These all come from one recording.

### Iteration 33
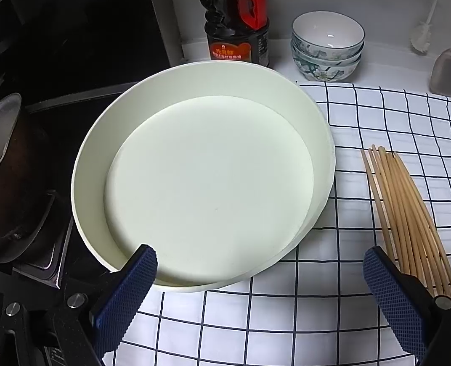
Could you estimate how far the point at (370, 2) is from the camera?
Close to 31.2 cm.

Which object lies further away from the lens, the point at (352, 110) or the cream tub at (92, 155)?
The point at (352, 110) is the more distant one.


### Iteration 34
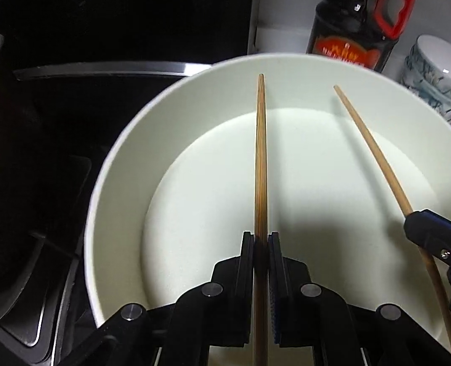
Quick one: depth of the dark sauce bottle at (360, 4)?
I'd estimate 17.8 cm.

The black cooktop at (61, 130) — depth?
I'd say 26.4 cm.

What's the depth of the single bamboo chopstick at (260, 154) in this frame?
It's about 16.2 cm away.

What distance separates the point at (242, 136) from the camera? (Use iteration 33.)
The depth is 32.1 cm.


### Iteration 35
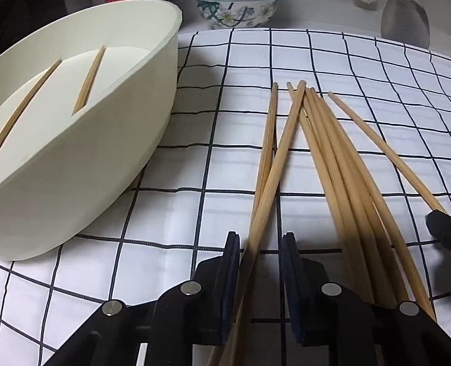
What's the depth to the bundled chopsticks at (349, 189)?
Looks like 15.2 cm.

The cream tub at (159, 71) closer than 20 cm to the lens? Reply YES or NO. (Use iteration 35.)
YES

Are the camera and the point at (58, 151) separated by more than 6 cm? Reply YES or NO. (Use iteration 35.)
YES


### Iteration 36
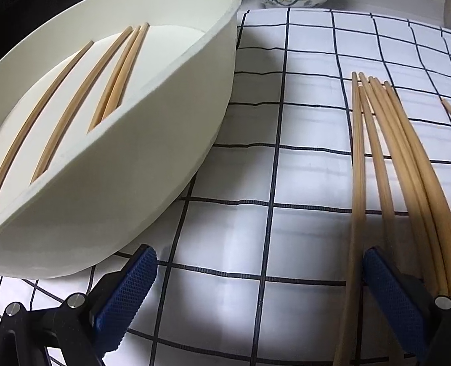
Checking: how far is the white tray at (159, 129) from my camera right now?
8.2 cm.

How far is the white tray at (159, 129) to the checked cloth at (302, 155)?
It's about 9.2 cm.

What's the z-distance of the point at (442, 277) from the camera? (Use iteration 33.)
Roughly 20.9 cm.

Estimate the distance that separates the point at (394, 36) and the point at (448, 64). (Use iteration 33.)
~12.1 cm


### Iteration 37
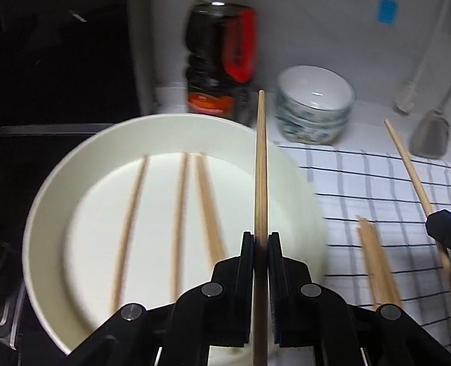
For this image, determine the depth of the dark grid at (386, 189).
Close to 33.7 cm.

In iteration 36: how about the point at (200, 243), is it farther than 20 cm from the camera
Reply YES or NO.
NO

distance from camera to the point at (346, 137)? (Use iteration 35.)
Roughly 18.1 cm.

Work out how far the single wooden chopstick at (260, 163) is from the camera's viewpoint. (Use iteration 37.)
The camera is 15.4 cm from the single wooden chopstick at (260, 163).

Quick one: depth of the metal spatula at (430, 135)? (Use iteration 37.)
Somewhere near 34.6 cm.

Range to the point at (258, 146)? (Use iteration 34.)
I'd say 16.7 cm.

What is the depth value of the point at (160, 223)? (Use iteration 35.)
I'd say 15.1 cm.

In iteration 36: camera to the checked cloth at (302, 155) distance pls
Roughly 14.5 cm from the viewpoint.

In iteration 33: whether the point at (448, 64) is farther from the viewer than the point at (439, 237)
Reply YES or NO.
YES

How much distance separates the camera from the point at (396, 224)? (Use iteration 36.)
About 11.3 cm from the camera.

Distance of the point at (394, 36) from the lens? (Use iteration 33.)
35.7 cm or so.

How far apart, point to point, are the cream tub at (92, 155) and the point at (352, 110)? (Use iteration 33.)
I get 36.7 cm.

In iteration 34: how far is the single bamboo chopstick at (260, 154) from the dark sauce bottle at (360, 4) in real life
About 18.5 cm apart.

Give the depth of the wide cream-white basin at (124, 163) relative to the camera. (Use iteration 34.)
Roughly 15.1 cm.

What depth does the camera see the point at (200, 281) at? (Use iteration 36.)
About 11.6 cm from the camera.

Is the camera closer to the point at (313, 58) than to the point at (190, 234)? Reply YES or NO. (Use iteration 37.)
NO

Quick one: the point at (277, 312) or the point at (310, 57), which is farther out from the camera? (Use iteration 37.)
The point at (310, 57), by depth.

